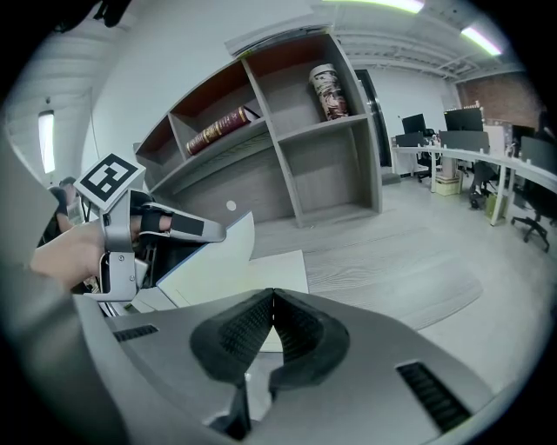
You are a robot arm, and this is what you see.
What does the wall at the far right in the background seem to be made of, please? Reddish-brown brick.
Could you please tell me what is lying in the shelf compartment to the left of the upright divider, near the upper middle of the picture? It is a thick, dark red book with gold-coloured markings on its spine.
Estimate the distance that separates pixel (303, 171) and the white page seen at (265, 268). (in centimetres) About 36.3cm.
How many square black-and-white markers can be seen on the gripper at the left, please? There is one square black-and-white marker on that gripper.
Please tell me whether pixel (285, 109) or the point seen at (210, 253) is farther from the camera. Pixel (285, 109).
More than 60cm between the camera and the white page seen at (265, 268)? Nope.
